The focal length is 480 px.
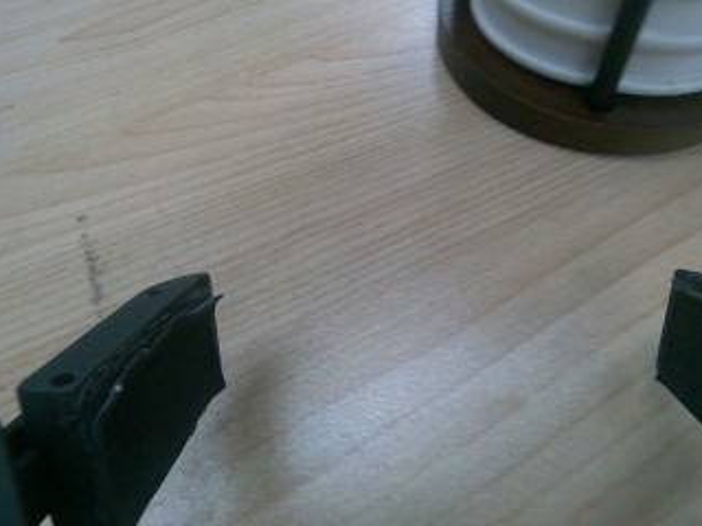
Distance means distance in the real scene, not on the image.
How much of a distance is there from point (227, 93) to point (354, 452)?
11.6 cm

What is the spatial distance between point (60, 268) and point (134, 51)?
0.274 feet

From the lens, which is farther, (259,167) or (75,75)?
(75,75)

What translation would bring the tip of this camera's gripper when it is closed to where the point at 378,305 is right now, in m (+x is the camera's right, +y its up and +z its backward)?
(-0.012, -0.003, -0.004)

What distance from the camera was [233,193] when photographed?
0.136 meters

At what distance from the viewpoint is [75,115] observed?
0.156 metres

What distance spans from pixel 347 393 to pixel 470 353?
30mm

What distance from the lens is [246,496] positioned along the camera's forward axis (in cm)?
9.9

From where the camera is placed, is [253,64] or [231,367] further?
[253,64]

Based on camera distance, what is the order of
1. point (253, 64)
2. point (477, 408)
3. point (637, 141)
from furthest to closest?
point (253, 64) > point (637, 141) > point (477, 408)

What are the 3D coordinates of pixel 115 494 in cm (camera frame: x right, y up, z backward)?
(-3.1, -3.1, -6.5)

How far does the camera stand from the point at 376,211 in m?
0.130

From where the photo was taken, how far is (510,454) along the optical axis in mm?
98

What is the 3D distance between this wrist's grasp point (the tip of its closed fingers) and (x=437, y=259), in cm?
1.3

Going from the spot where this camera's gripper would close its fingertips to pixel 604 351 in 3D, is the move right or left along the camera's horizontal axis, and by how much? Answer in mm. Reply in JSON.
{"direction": "right", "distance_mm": 40}

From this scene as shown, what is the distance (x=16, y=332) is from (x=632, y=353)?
5.81 inches

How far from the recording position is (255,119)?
149mm

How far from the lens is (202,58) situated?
0.164 meters

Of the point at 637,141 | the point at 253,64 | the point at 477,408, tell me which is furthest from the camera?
the point at 253,64

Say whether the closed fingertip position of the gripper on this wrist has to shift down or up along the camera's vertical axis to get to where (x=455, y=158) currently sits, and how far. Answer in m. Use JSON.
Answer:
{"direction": "up", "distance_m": 0.038}

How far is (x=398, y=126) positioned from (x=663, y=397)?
0.329 feet

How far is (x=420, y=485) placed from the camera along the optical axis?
0.318 feet

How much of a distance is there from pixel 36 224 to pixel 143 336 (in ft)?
0.286

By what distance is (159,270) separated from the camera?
0.127 metres

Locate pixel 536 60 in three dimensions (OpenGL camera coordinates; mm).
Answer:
(51, 56, -128)

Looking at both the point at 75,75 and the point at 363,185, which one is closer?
the point at 363,185

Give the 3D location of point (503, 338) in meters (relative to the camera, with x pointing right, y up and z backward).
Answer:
(0.036, -0.018, -0.110)
